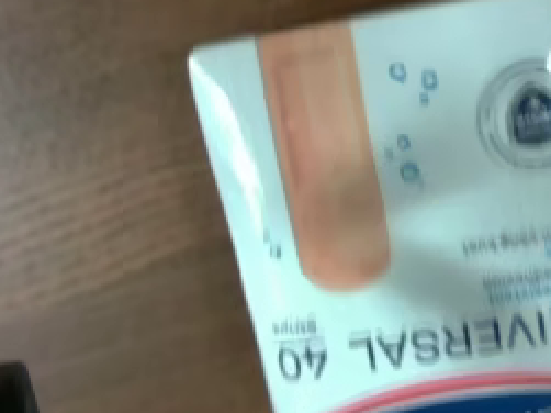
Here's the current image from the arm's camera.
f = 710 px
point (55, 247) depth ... 20 centimetres
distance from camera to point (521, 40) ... 13 centimetres
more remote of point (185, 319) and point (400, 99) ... Point (185, 319)
